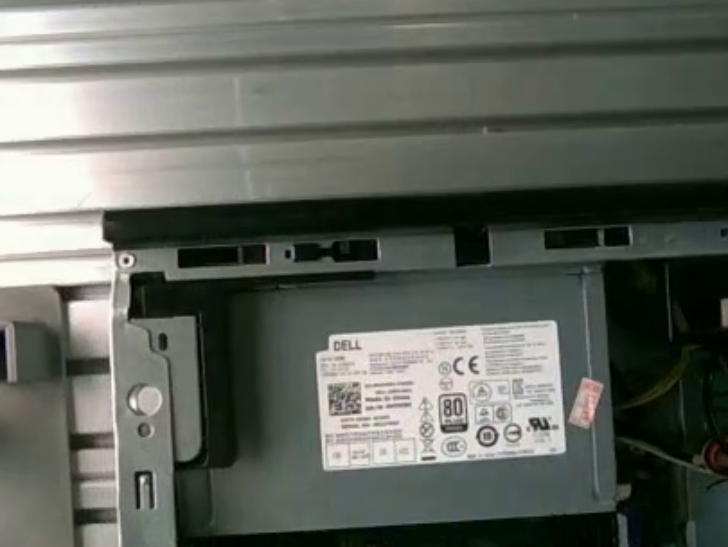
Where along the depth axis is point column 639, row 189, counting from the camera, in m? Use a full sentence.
In camera coordinates, point column 639, row 189 has a depth of 0.23 m.

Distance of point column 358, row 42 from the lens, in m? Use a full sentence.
Relative to the camera, point column 358, row 42 sits at a depth of 0.39 m.

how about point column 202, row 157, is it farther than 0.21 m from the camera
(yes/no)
yes

